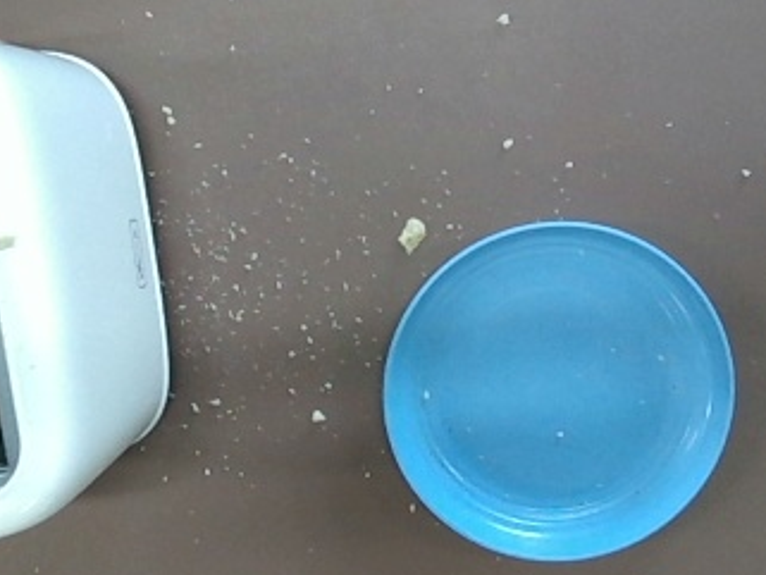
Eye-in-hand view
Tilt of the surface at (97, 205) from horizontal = 90°
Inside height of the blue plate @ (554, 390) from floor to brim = 0.02 meters
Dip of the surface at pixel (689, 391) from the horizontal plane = 18°
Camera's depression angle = 81°
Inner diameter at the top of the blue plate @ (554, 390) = 0.19 meters
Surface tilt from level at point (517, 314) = 6°
